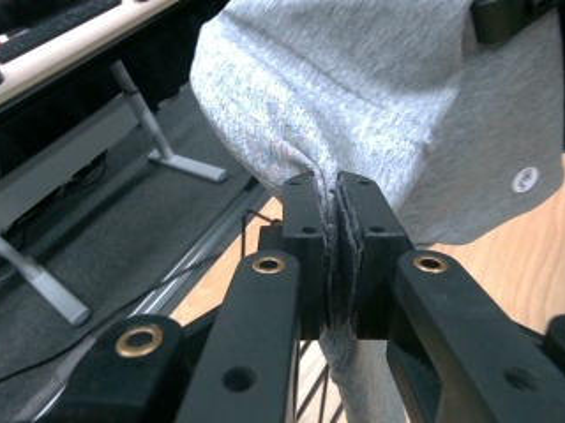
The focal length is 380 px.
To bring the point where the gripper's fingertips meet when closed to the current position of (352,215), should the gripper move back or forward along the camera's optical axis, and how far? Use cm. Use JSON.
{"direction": "back", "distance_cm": 1.8}

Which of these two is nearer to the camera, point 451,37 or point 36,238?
point 451,37

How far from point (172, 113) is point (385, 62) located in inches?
91.92

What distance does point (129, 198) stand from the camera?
1818mm

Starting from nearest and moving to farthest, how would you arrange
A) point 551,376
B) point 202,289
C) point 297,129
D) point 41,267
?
point 551,376 < point 297,129 < point 202,289 < point 41,267

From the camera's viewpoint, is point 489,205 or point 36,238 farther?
point 36,238

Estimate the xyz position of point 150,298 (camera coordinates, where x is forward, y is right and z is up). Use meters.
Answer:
(1.362, -0.460, -0.307)

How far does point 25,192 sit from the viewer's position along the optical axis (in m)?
1.46

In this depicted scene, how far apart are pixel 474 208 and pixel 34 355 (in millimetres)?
1547

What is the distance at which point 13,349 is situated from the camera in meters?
1.36

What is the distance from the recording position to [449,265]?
0.07 metres

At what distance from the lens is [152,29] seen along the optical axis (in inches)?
45.78

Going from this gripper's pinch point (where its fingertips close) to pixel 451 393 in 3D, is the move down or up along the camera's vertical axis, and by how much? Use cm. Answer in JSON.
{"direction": "down", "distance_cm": 2.4}

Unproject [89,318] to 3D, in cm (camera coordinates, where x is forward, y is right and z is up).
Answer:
(136.8, -67.7, -37.5)

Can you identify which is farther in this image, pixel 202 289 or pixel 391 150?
pixel 202 289

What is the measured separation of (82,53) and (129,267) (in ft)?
2.58

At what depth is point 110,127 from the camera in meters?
1.68

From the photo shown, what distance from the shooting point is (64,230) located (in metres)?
1.76

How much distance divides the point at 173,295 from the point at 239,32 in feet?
4.28

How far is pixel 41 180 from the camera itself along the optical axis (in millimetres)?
1503

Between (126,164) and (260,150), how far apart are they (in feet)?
6.83

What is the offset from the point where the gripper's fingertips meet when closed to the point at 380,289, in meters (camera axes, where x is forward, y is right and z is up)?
(-0.028, 0.007, -0.015)

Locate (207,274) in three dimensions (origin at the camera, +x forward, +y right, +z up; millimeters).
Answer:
(509, -98, -82)

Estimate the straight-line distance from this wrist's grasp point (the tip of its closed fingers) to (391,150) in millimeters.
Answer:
47

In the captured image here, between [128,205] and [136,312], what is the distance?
0.62 m

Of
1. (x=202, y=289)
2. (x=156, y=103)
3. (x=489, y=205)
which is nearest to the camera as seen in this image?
(x=489, y=205)

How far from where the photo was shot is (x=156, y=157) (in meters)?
1.94
